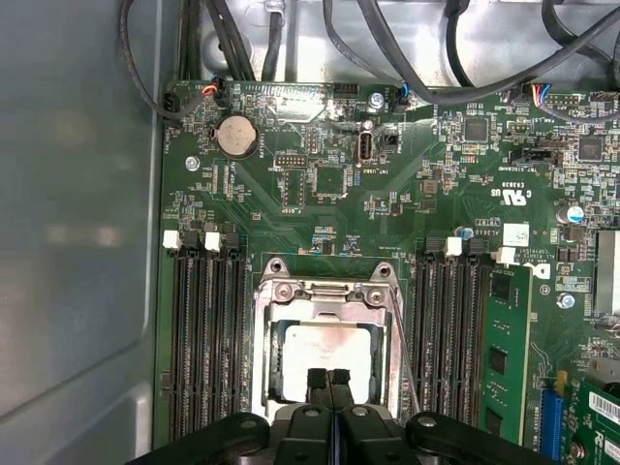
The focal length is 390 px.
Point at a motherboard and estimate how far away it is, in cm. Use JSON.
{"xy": [380, 234], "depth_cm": 19.8}
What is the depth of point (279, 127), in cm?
20.0
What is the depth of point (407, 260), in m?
0.197
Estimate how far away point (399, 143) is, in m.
0.198
